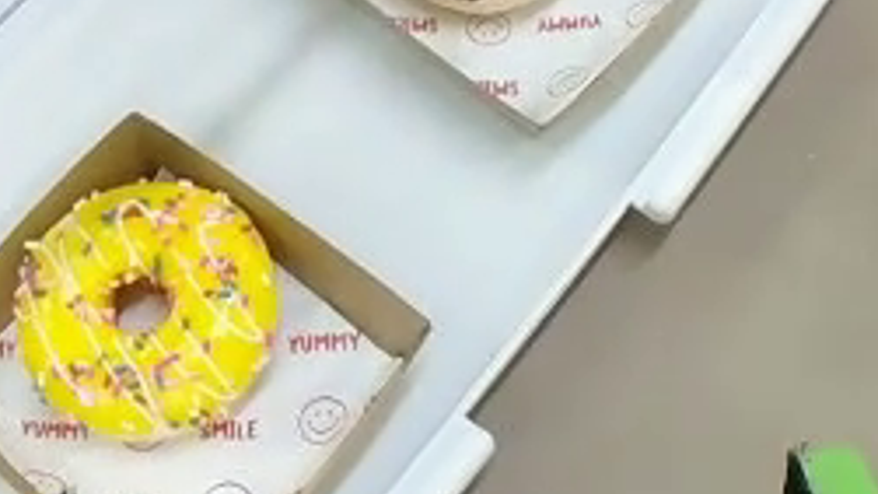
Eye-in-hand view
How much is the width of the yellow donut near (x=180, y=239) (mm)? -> Approx. 91 mm.
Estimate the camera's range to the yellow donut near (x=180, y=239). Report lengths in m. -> Approx. 0.433 m.
